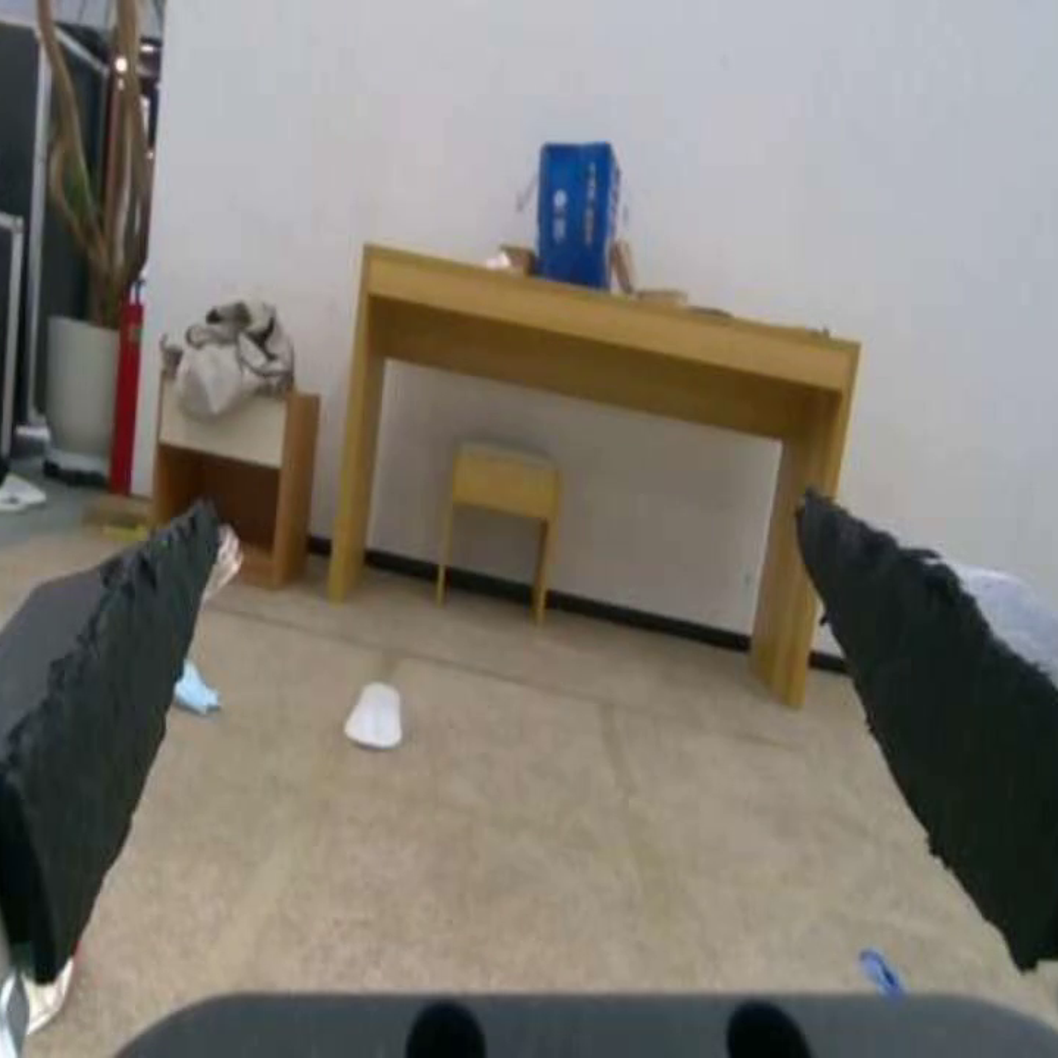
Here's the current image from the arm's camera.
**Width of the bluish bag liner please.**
0.22 metres

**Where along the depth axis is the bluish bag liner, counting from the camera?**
2.00 metres

